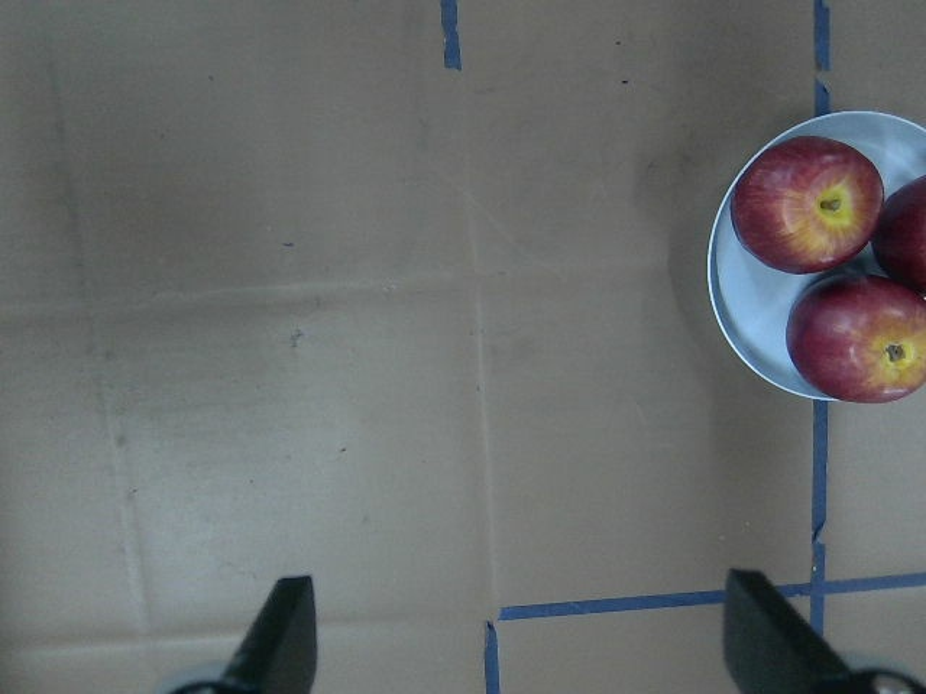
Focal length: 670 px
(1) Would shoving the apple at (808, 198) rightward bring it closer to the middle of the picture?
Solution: no
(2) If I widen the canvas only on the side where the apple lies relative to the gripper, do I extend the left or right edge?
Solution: right
